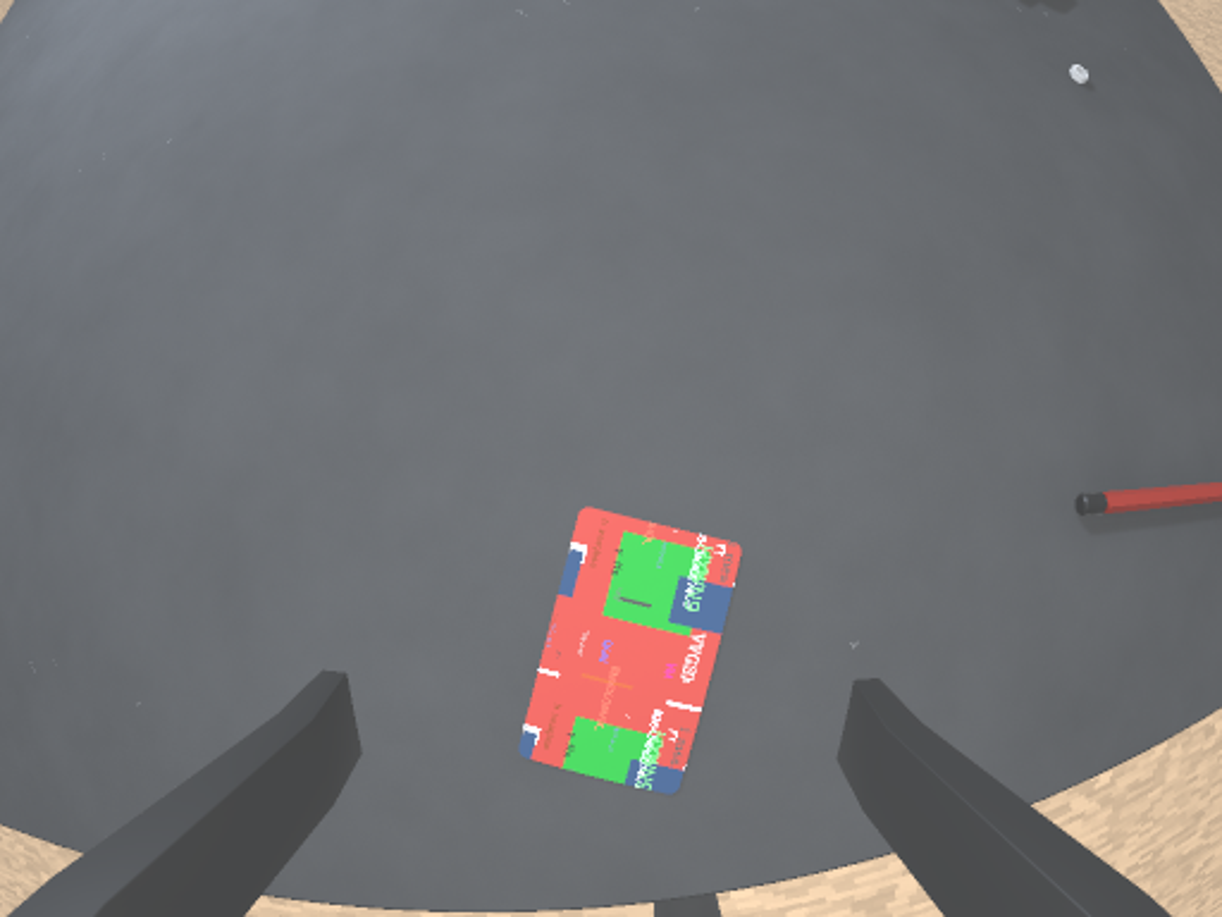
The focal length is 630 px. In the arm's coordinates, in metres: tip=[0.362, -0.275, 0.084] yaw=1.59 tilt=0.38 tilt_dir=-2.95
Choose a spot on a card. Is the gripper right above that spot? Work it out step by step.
Card: at (628, 650)
Going straight down, the gripper lands at: (618, 665)
Error right in the image ≈ 0.003 m
Error up in the image ≈ 0.005 m
Image right, in the arm's axes = (cos(yaw), sin(yaw)) = (cos(1.59), sin(1.59)) = (-0.019, 1.000)
Image up, in the arm's axes = (-sin(yaw), cos(yaw)) = (-1.000, -0.019)
Move = error right × image right + error up × image up = 0.003 × (-0.019, 1.000) + 0.005 × (-1.000, -0.019) = (-0.005, 0.003) m
Goal = tip + move = (0.362, -0.275) + (-0.005, 0.003) = (0.357, -0.272) m
Length of the move = √((-0.005)² + 0.003²) = 0.006 m
Lined up (within 0.02 m)? 0.006 < 0.02, so yes
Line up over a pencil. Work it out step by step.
Pencil: at (1146, 497)
Going straight down, the gripper lands at: (618, 665)
Error right in the image ≈ 0.209 m
Error up in the image ≈ 0.051 m
Image right, in the arm's axes = (cos(yaw), sin(yaw)) = (cos(1.59), sin(1.59)) = (-0.019, 1.000)
Image up, in the arm's axes = (-sin(yaw), cos(yaw)) = (-1.000, -0.019)
Move = error right × image right + error up × image up = 0.209 × (-0.019, 1.000) + 0.051 × (-1.000, -0.019) = (-0.055, 0.208) m
Goal = tip + move = (0.362, -0.275) + (-0.055, 0.208) = (0.307, -0.067) m
Length of the move = √((-0.055)² + 0.208²) = 0.215 m
Lined up already (within 0.02 m)? 0.215 ≥ 0.02, so no
